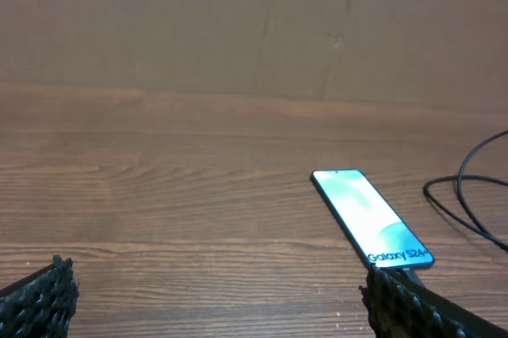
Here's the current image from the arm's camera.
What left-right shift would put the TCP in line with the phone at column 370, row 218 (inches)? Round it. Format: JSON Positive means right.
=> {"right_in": 7}
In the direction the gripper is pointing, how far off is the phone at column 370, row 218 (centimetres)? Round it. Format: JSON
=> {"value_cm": 22}
